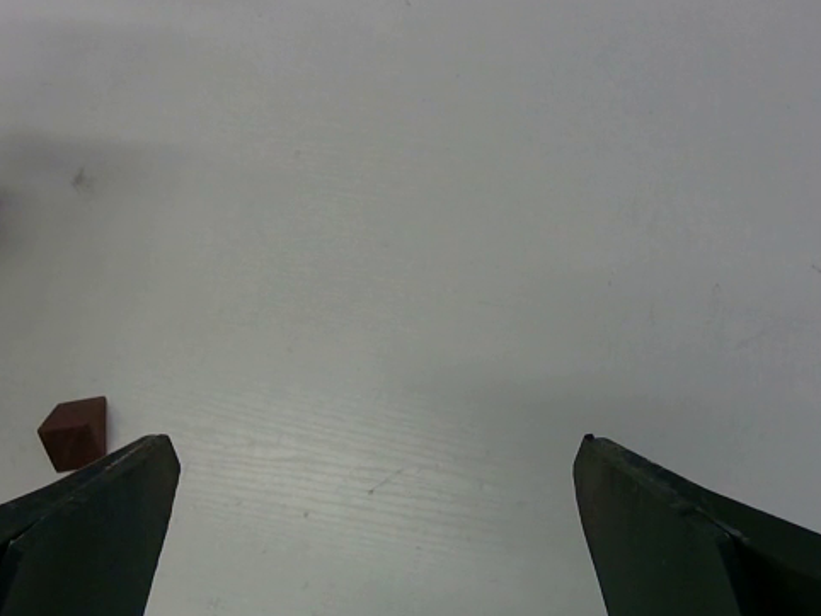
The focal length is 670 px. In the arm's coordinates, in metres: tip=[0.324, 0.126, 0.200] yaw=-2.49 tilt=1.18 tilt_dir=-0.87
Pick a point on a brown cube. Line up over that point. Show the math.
Brown cube: at (75, 427)
Going straight down, the gripper lands at: (418, 525)
Gap right in the picture ~ -0.179 m
Gap up in the picture ~ 0.049 m
Picture right, in the arm's axes = (cos(yaw), sin(yaw)) = (cos(-2.49), sin(-2.49)) = (-0.795, -0.606)
Picture up, in the arm's axes = (-sin(yaw), cos(yaw)) = (0.606, -0.795)
Move = gap right * picture right + gap up * picture up = -0.179 * (-0.795, -0.606) + 0.049 * (0.606, -0.795) = (0.172, 0.070) m
New position = tip + move = (0.324, 0.126) + (0.172, 0.070) = (0.496, 0.196) m
Distance to move = sqrt(0.172**2 + 0.070**2) = 0.186 m
Already lined up (within 0.02 m)? 0.186 >= 0.02, so no
